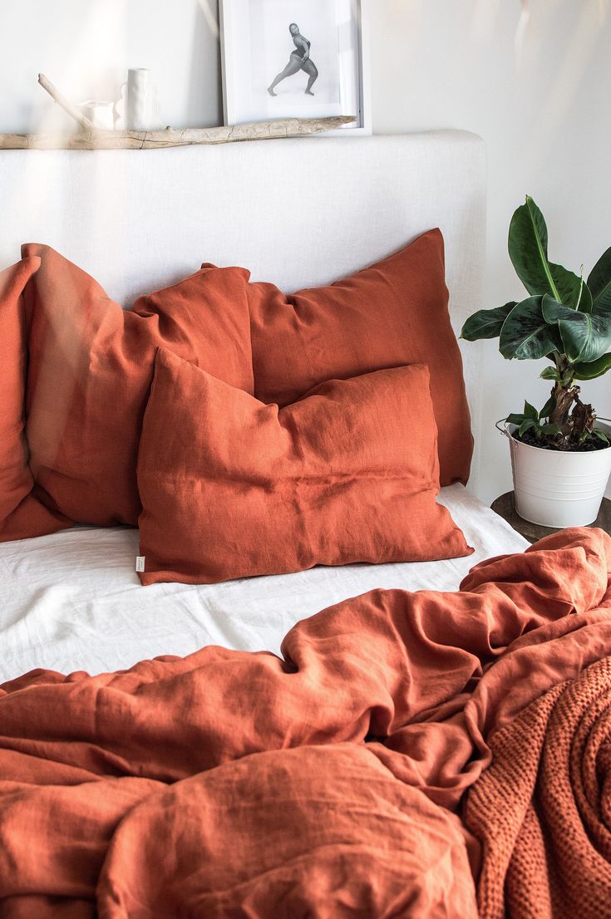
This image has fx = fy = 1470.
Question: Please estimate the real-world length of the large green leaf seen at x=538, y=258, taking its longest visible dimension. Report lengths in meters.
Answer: 0.231

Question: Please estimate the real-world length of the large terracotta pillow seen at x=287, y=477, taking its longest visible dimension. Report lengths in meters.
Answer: 0.545

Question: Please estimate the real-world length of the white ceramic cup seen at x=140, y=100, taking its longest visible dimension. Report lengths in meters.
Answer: 0.121

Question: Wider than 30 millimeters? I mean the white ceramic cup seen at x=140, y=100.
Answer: Yep.

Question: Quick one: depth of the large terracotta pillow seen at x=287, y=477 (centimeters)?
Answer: 265.5

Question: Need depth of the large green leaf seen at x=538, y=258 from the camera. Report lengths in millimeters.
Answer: 2971

